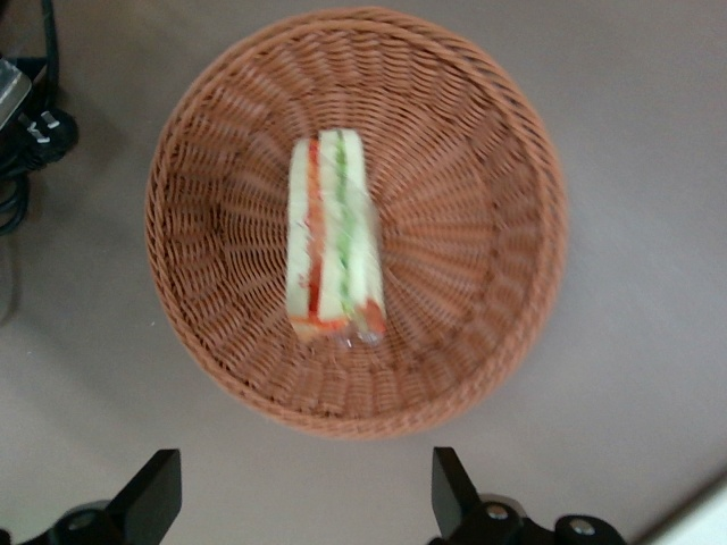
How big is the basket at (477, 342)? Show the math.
Actual size ≈ 28.7 cm
Edge pixels: (281, 23), (432, 424)
Size in pixels = sqrt((432 - 281)^2 + (424 - 23)^2) = 428 px
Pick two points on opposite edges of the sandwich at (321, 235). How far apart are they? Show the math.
Actual size ≈ 5.6 cm
Edge pixels: (287, 235), (378, 235)
Size in pixels = 378 - 287 = 91 px
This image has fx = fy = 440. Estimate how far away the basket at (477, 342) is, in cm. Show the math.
Distance = focal length * actual size / size in pixels = 440 * 28.7 / 428 = 29.5 cm
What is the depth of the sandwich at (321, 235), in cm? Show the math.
Distance = focal length * actual size / size in pixels = 440 * 5.6 / 91 = 27.1 cm
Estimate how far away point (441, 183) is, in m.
0.327
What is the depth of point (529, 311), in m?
0.292
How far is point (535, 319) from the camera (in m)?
0.292
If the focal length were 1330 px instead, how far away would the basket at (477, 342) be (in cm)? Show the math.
Distance = focal length * actual size / size in pixels = 1330 * 28.7 / 428 = 89.2 cm
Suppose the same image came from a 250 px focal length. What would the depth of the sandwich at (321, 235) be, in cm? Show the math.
Distance = focal length * actual size / size in pixels = 250 * 5.6 / 91 = 15.4 cm
